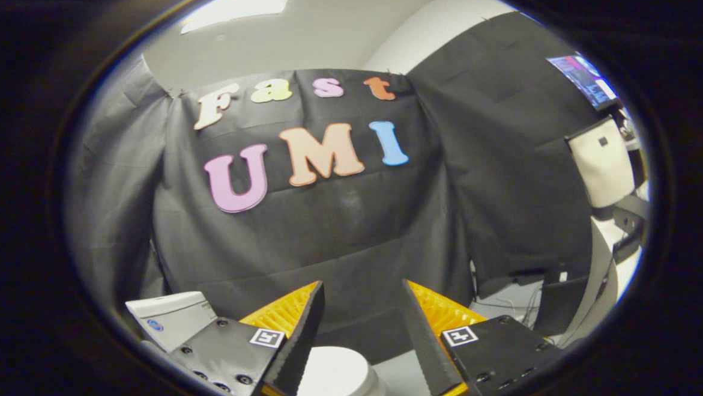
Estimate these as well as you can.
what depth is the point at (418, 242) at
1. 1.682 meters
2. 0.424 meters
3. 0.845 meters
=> 3
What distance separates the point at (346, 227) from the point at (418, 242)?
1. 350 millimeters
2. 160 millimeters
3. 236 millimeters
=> 1
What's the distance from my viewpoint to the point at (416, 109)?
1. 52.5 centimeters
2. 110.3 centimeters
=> 2
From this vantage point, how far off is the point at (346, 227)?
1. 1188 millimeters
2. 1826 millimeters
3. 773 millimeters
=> 3
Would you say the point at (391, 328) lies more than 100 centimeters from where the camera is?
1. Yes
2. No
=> 2
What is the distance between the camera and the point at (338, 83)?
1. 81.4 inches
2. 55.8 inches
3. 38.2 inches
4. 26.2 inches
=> 3
